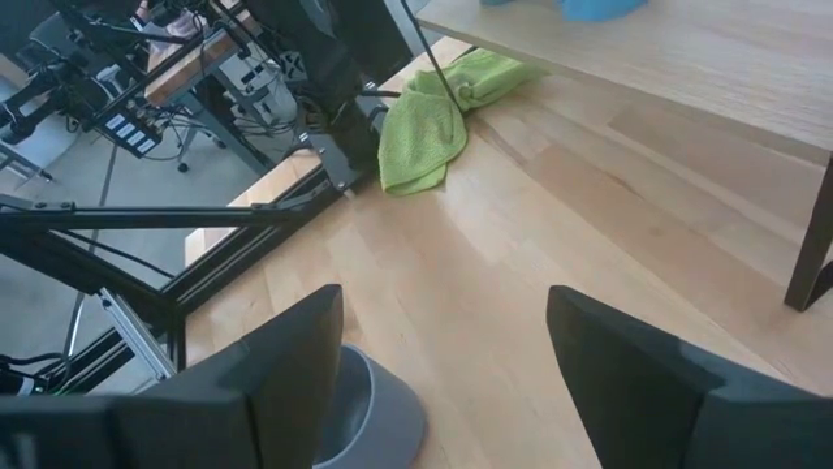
tcp to the lime-green cloth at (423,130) along the approach axis, how far
Approximately 0.436 m
